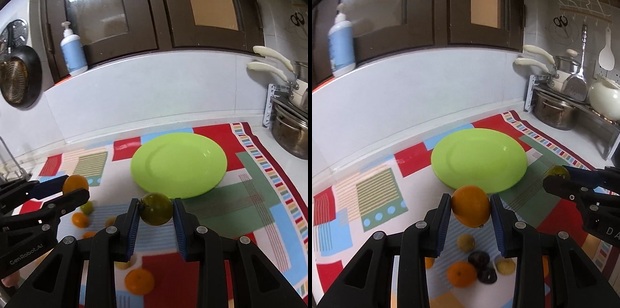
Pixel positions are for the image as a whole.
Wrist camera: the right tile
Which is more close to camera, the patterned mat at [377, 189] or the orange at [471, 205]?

orange

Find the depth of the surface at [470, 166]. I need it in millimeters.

313

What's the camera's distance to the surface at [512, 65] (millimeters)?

414

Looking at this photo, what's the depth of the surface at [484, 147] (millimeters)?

358

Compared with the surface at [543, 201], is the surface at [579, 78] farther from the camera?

Yes

